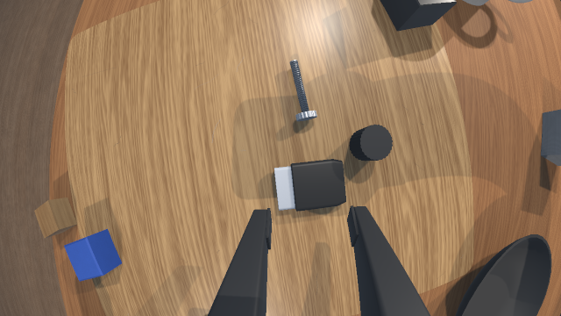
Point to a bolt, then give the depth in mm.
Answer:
(301, 94), 171 mm

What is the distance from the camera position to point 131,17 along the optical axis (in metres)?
0.18

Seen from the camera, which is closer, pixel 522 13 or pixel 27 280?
pixel 522 13

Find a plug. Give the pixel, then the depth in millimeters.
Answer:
(310, 185), 167 millimeters

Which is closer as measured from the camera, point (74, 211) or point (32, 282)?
point (74, 211)

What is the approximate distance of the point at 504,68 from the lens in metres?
0.19

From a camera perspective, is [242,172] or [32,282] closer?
[242,172]

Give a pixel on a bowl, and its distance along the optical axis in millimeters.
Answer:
(511, 281), 177 millimeters

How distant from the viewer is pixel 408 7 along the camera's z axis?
154 millimetres

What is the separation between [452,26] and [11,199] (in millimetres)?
2089

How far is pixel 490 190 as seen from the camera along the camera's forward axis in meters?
0.18

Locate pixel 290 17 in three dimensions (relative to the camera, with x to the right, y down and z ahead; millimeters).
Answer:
(8, -110, 181)

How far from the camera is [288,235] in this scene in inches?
6.99

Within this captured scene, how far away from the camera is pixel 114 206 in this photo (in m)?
0.17

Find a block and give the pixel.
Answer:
(93, 255)

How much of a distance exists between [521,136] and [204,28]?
0.32 meters

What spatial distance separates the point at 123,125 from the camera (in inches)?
6.94

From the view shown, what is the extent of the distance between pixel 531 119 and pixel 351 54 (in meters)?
0.23

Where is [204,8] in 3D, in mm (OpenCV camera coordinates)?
(-62, -122, 180)

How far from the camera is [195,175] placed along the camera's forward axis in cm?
17.7

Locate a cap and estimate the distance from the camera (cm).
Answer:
[371,143], 15.5 cm

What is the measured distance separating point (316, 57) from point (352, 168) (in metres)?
0.09
